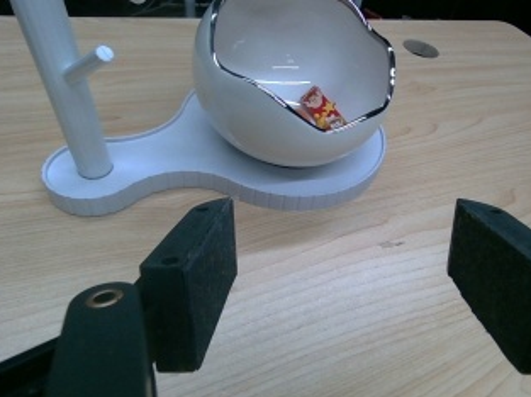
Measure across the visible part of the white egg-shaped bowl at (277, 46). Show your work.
Actual size ≈ 12.9 cm
Opposite edges: (195, 83), (394, 83)
Apparent size = 394 - 195 = 199 px
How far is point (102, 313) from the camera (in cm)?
6.1
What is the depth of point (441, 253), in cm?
25.8
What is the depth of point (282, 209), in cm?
25.7
